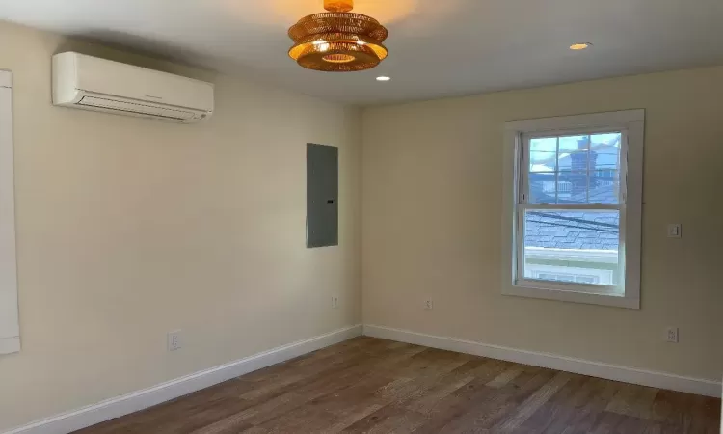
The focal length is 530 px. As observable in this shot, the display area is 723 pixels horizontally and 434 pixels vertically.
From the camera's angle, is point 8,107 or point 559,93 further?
point 559,93

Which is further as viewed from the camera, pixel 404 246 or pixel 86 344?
pixel 404 246

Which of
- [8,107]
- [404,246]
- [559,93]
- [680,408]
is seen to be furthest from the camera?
[404,246]

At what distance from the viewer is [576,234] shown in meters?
4.29

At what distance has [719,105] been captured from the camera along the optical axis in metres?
3.65

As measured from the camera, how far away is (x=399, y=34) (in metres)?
2.98

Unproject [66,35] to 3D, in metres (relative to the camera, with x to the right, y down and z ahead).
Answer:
(-1.70, -1.05, 3.04)

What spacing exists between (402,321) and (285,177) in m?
1.85

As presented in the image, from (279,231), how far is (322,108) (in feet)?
4.12

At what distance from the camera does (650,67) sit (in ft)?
12.2

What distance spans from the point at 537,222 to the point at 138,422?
335 centimetres

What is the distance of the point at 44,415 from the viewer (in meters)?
2.98

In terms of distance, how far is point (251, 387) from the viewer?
3900mm

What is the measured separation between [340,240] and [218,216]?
4.99 feet

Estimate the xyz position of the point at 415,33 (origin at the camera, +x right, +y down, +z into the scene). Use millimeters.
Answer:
(306, -1032, 2965)

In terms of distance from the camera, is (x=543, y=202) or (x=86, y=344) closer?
(x=86, y=344)

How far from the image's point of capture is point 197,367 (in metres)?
3.84

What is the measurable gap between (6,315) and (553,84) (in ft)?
13.3

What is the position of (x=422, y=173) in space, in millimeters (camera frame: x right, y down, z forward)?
(581, -417, 5012)

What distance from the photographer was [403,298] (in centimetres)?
519

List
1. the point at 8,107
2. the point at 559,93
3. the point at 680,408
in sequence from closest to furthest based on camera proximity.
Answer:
the point at 8,107
the point at 680,408
the point at 559,93

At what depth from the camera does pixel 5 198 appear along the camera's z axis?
279cm

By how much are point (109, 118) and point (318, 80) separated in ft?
5.17
